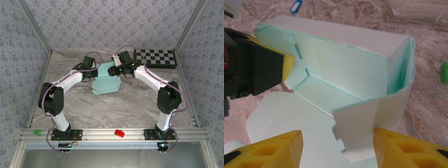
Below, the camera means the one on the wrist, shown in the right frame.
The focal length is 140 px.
hand lateral shift for the small blue tag near (296, 5):
11 centimeters left
up/down move to align with the small blue tag near (296, 5) (tool frame):
11 centimeters up
fingertip plane to the small blue tag near (296, 5):
35 centimeters
